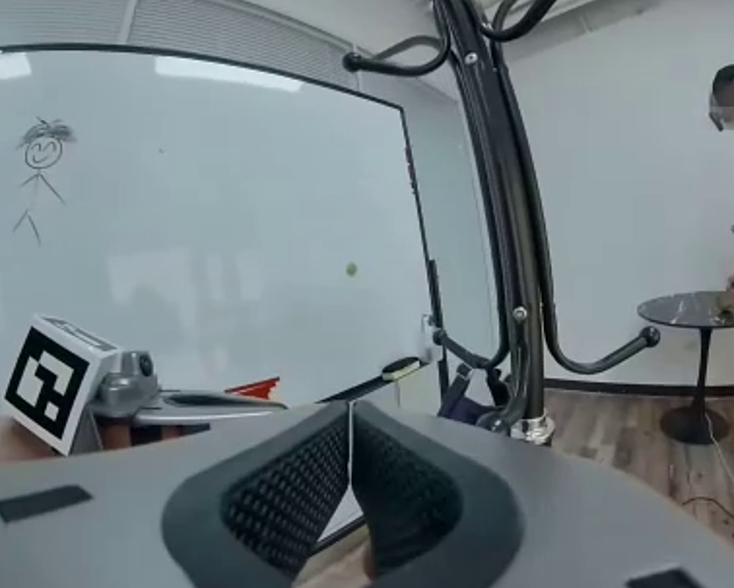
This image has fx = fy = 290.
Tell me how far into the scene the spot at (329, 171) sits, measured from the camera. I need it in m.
0.735m, roughly.
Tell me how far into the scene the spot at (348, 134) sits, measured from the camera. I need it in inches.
About 30.6in from the camera.
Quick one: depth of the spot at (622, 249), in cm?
That's 160.8cm.
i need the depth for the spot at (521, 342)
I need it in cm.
Roughly 24.2cm from the viewpoint.
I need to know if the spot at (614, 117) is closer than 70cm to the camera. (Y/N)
N
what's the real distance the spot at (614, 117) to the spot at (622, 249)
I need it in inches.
Close to 35.6in.
